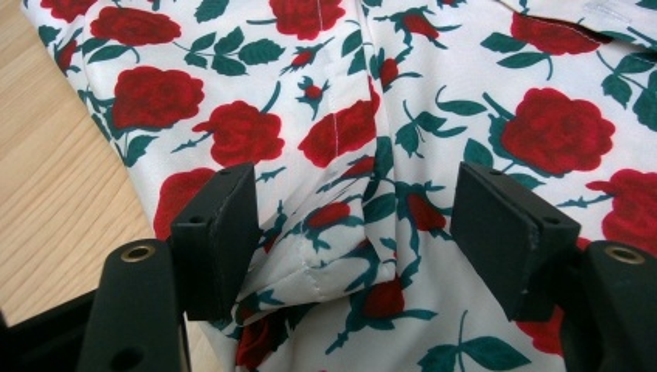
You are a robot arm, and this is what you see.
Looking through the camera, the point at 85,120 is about 149 millimetres away.
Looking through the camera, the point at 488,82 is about 130 millimetres away.
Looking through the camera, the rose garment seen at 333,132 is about 120 millimetres away.
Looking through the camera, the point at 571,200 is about 101 millimetres away.
